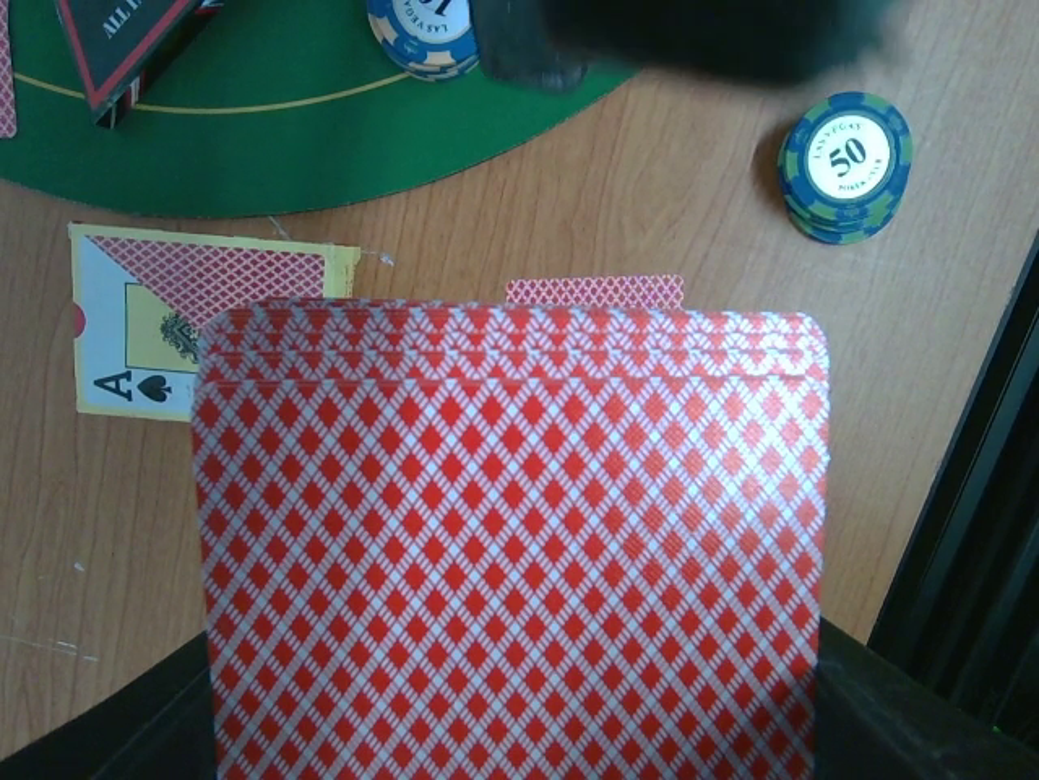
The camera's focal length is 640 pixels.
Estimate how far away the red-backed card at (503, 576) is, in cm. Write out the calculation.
Physical size ≈ 6.1 cm
Edges: (206, 576), (819, 576)
Size in pixels = 819 - 206 = 613 px
Depth = focal length · physical size / size in pixels = 640 · 6.1 / 613 = 6.4 cm
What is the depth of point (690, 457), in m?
0.06
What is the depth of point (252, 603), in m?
0.06
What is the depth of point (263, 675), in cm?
6.3
